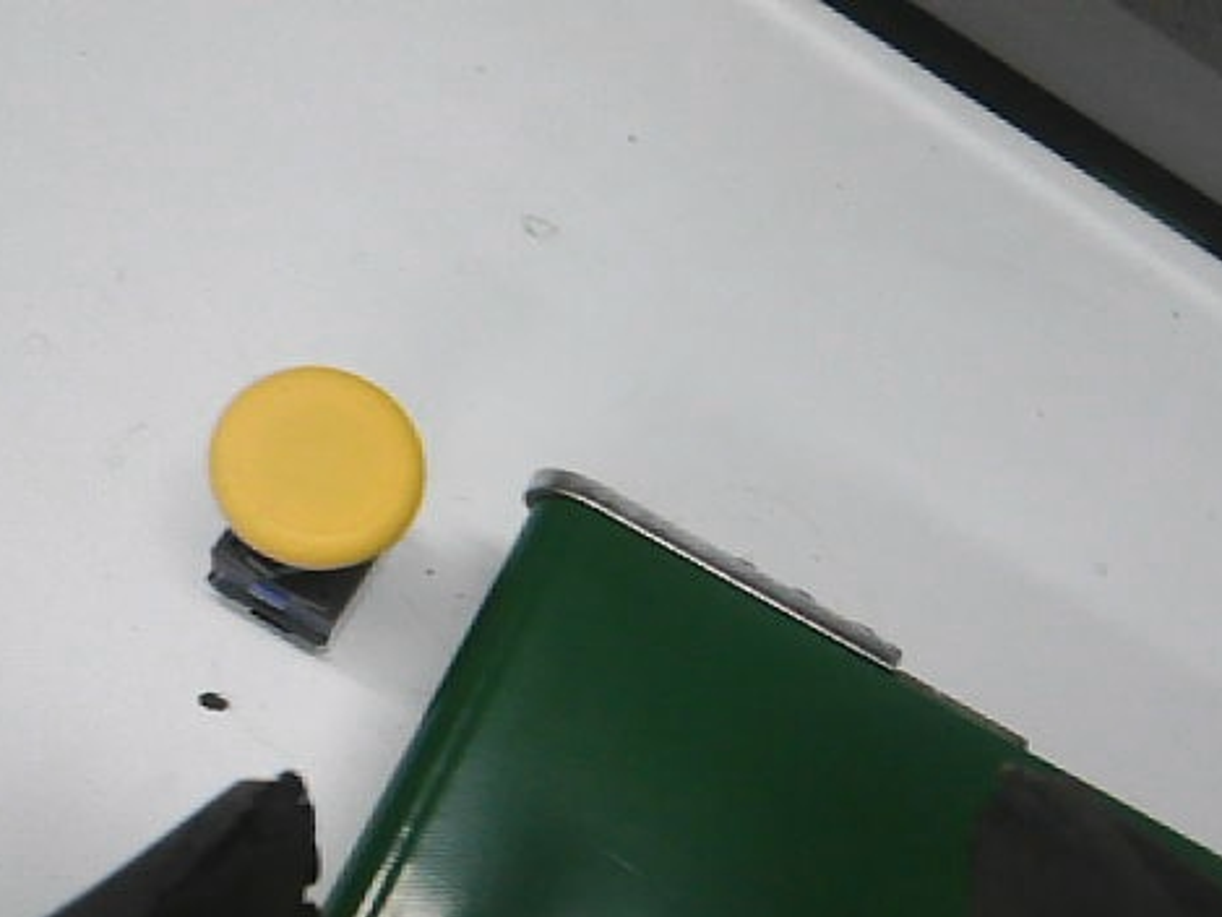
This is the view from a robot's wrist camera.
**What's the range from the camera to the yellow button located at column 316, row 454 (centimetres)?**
~23.2 centimetres

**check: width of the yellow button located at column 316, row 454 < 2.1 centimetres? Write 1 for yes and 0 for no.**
0

